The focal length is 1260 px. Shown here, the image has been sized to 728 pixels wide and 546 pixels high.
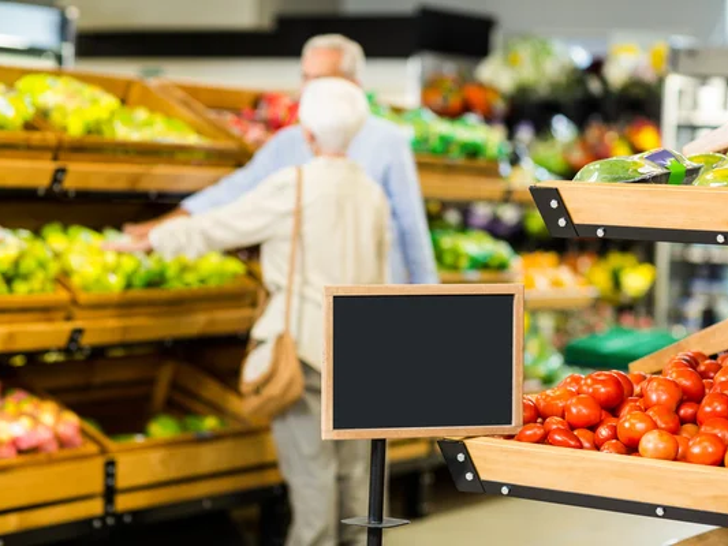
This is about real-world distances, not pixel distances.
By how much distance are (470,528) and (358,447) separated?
1.40m

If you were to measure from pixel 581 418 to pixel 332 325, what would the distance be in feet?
1.71

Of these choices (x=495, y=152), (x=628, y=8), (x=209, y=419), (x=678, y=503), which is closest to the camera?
(x=678, y=503)

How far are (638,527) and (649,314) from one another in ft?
11.9

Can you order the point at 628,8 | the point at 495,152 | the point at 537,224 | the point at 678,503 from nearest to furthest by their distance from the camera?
the point at 678,503 → the point at 495,152 → the point at 537,224 → the point at 628,8

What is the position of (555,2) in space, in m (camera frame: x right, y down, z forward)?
(1.58, -2.24, 10.40)

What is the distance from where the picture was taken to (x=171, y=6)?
10.0 meters

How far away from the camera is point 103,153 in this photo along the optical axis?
4.63m

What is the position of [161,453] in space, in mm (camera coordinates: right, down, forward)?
(-731, 655, 4549)

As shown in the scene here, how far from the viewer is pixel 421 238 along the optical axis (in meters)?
5.10

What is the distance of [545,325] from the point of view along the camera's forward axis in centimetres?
760

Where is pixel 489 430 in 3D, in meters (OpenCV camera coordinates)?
(0.23, 0.29, 2.35)

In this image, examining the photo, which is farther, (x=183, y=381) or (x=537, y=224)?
(x=537, y=224)

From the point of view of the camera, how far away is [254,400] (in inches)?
169

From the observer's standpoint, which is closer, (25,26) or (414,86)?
(25,26)

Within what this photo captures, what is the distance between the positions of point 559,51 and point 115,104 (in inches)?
210

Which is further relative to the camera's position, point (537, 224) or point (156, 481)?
point (537, 224)

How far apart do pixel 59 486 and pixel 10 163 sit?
1.12 m

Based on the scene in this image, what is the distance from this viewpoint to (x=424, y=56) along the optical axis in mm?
9040

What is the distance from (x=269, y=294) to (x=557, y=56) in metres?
5.21

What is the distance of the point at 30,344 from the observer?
13.9 ft

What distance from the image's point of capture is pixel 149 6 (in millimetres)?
10167

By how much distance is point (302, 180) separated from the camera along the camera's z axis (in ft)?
13.7
